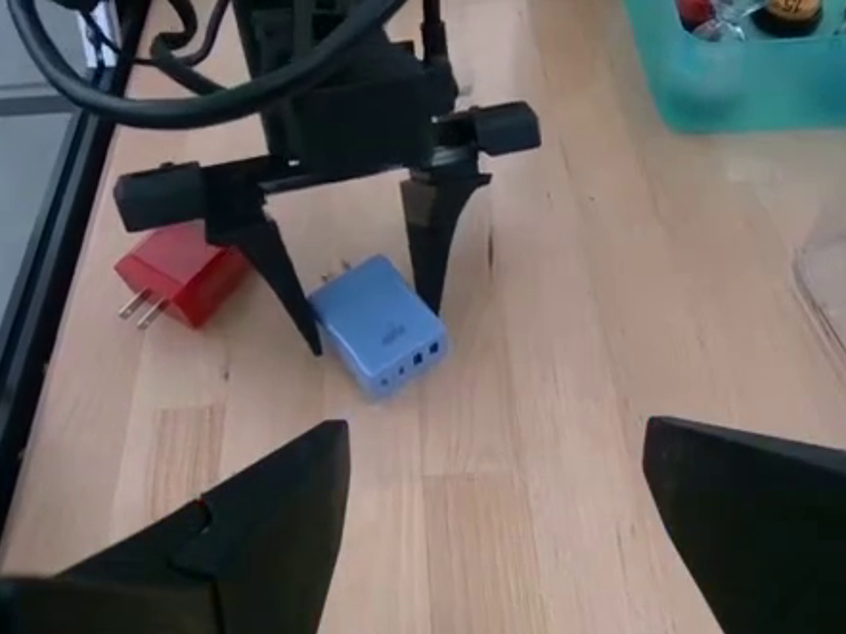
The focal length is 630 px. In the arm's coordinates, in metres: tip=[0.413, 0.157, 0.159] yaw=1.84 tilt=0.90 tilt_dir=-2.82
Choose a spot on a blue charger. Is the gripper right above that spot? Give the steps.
Blue charger: pixel (379, 328)
Going straight down, the gripper lands at: (497, 597)
Offset right in the picture ≈ -0.051 m
Offset up in the picture ≈ 0.114 m
Picture right, in the arm's axes = (cos(yaw), sin(yaw)) = (cos(1.84), sin(1.84)) = (-0.266, 0.964)
Picture up, in the arm's axes = (-sin(yaw), cos(yaw)) = (-0.964, -0.266)
Move = offset right · picture right + offset up · picture up = -0.051 · (-0.266, 0.964) + 0.114 · (-0.964, -0.266) = (-0.096, -0.079) m
New position = tip + move = (0.413, 0.157) + (-0.096, -0.079) = (0.317, 0.078) m
Length of the move = √((-0.096)² + (-0.079)²) = 0.124 m
Lined up (within 0.02 m)? 0.124 ≥ 0.02, so no
